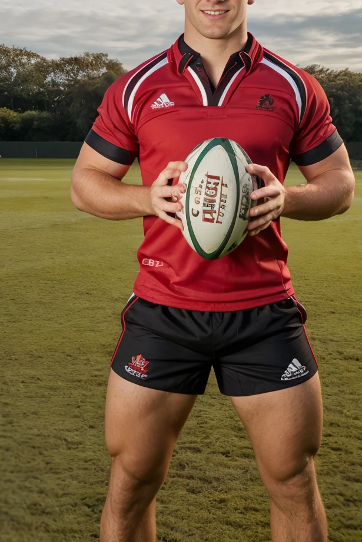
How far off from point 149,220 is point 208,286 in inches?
13.6

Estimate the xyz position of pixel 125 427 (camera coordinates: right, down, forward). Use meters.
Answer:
(-0.17, 0.47, 2.21)

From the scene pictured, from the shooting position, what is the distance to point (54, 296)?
25.3 feet

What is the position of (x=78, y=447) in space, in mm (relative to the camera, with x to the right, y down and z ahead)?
(-563, 970, 4016)

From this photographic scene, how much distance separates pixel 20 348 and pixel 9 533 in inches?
111

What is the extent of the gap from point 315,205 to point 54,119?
2501 inches

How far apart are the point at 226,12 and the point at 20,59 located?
8504 cm

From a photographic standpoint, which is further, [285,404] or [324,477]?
[324,477]

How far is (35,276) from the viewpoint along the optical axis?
28.8 ft

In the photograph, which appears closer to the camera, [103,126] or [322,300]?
[103,126]

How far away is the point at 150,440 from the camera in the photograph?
2210mm

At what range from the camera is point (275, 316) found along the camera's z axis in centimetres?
222

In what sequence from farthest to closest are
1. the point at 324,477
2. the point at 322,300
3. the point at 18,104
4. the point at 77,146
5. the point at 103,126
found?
the point at 18,104, the point at 77,146, the point at 322,300, the point at 324,477, the point at 103,126

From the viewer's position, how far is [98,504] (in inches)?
133

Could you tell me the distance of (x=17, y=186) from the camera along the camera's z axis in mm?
23996

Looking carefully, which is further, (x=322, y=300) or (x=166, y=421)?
(x=322, y=300)

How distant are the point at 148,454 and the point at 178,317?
1.41 feet

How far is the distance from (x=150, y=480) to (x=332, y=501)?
1.41 m

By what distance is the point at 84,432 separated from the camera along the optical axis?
423 centimetres

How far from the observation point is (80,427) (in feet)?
14.1

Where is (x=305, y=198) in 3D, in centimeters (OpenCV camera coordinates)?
(37, -22, 225)

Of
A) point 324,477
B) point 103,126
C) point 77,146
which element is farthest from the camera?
point 77,146

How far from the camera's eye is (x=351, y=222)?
1426cm
